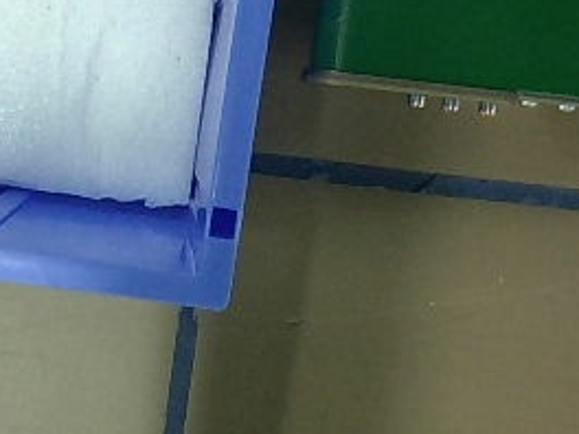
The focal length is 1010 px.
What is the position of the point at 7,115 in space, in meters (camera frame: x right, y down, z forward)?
(-0.120, -0.044, 0.424)

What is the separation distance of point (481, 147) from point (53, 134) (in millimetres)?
195

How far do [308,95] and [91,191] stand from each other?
4.31 inches

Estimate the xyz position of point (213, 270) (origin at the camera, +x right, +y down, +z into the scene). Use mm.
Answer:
(-25, 18, 339)

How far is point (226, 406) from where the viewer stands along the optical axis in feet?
1.59

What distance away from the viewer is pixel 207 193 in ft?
1.16

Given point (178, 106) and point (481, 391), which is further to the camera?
point (481, 391)

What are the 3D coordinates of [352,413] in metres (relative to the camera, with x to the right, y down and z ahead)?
(0.030, 0.095, 0.494)

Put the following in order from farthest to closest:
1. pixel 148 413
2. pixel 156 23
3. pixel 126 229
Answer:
pixel 148 413
pixel 156 23
pixel 126 229

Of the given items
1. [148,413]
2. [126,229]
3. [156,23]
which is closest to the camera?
[126,229]

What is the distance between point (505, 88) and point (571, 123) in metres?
0.09

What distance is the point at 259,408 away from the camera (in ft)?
1.60

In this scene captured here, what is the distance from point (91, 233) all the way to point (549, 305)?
0.764 ft

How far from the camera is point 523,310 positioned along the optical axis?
1.631ft

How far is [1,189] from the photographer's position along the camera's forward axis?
0.43m

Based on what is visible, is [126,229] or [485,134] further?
[485,134]

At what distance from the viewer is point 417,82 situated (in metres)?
0.40

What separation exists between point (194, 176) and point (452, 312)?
145 mm

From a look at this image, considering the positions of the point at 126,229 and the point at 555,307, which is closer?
the point at 126,229

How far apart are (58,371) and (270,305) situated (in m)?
0.11

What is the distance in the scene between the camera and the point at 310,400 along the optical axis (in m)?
0.49

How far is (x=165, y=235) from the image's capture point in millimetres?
401

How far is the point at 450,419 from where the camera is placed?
50.1cm
